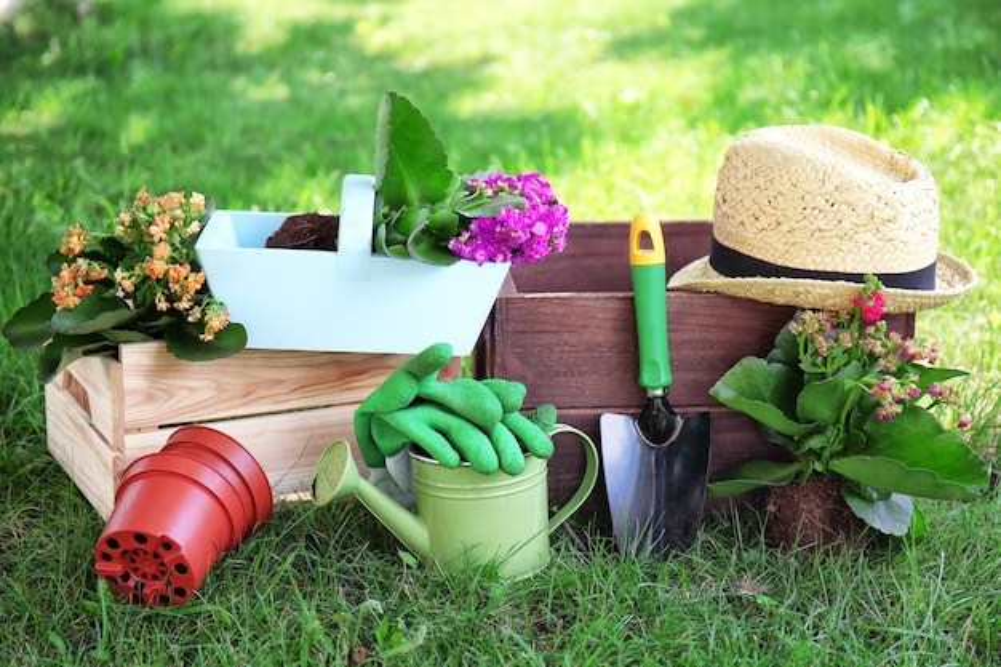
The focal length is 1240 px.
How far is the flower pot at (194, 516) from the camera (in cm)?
190.5
